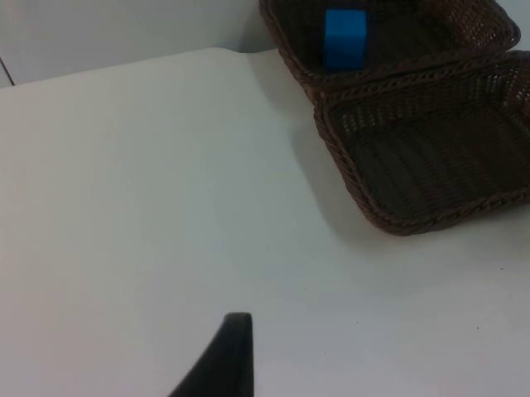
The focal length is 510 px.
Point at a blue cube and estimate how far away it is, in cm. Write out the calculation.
Pixel: (344, 40)
Edge pixels: (324, 39), (365, 41)
Apparent size = sqrt((365 - 324)**2 + (41 - 39)**2) = 41 px
Real size ~ 4.9 cm
Distance = focal length * real size / apparent size = 510 * 4.9 / 41 = 61.0 cm
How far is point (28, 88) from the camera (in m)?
0.66
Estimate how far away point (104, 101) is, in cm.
64.6
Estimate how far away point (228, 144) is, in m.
0.61
